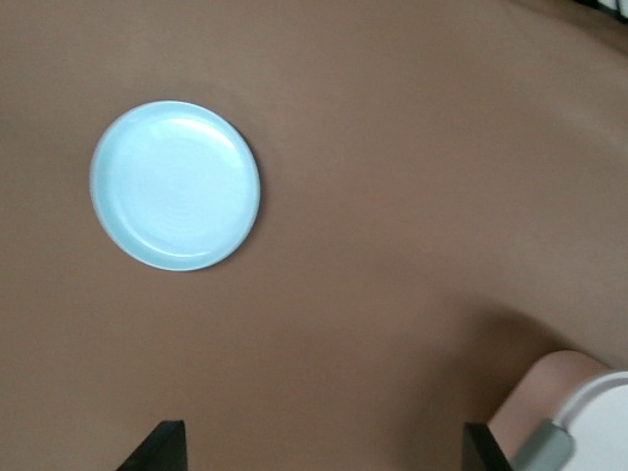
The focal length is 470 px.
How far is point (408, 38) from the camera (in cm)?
50.9
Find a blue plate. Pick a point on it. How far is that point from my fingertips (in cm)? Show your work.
Where the fingertips would meet: pixel (324, 449), depth ≈ 16.4 cm
Blue plate: pixel (176, 183), depth ≈ 52.7 cm
Forward = object depth - fingertip depth = 52.7 - 16.4 = 36.3 cm
Right of the fingertips ≈ -19.0 cm
Down from the fingertips ≈ -16.2 cm
Total distance = √(forward² + right² + down²) = √(36.3² + (-19.0)² + (-16.2)²) = 44.1 cm
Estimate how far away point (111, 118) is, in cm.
52.2
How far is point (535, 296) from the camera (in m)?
0.557
